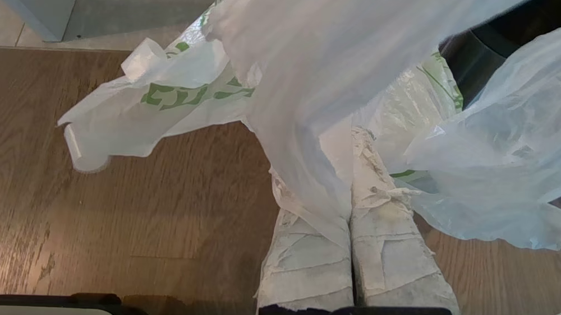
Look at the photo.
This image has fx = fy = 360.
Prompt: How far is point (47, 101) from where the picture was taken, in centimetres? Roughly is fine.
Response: about 80 centimetres

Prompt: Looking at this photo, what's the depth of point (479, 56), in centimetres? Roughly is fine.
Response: about 46 centimetres

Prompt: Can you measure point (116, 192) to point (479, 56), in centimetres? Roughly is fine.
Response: about 67 centimetres

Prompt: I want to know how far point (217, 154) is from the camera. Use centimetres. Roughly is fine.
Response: about 74 centimetres

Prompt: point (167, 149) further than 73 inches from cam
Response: no

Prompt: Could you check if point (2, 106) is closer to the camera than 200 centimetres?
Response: yes

